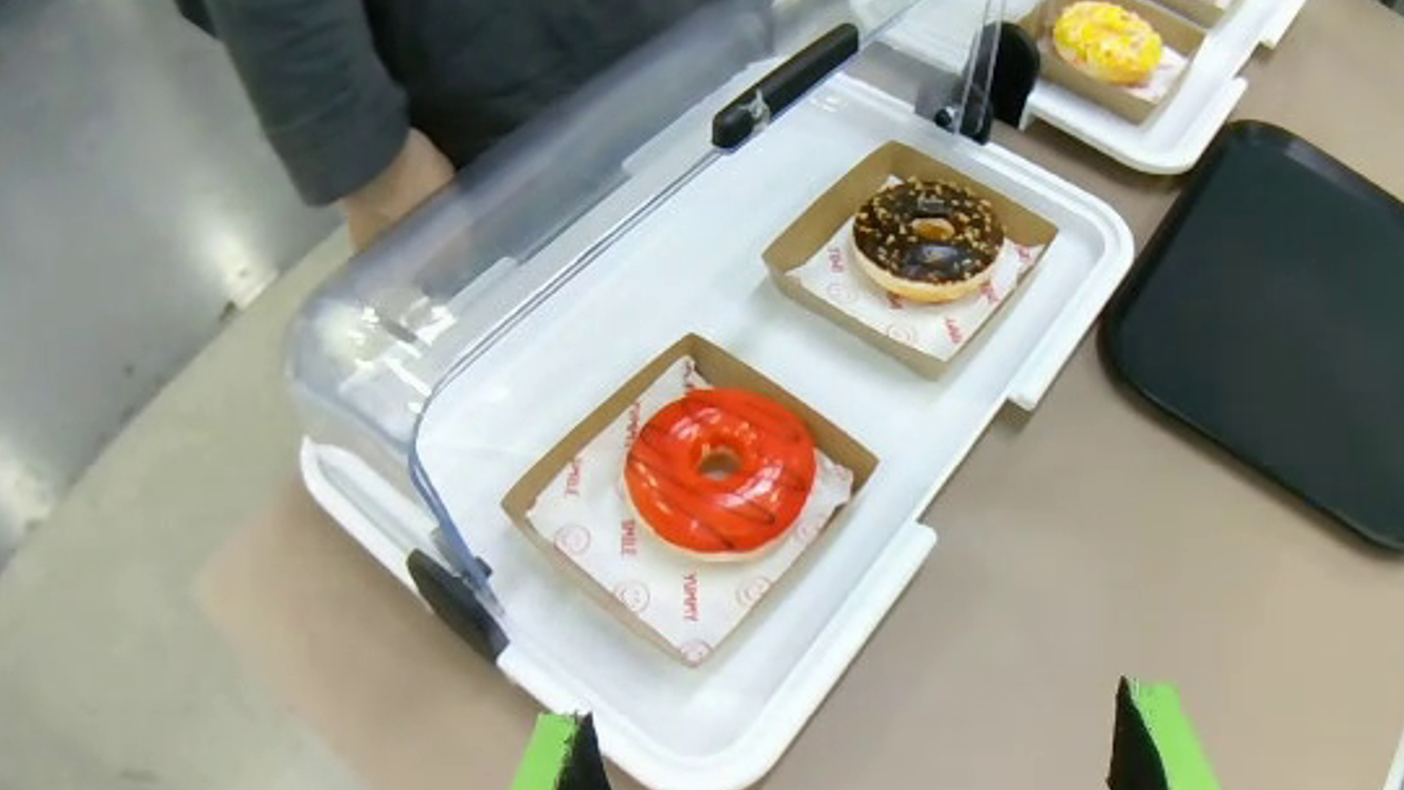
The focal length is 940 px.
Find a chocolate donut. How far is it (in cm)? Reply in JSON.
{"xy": [924, 240], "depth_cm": 56.4}
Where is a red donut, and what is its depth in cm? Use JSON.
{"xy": [721, 463], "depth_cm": 46.9}
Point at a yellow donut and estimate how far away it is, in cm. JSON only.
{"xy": [1103, 40], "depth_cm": 69.5}
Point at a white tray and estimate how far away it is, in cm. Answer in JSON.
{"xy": [698, 734], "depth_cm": 41.8}
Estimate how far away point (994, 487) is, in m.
0.509
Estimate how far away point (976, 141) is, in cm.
61.8
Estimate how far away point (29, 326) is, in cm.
155.1
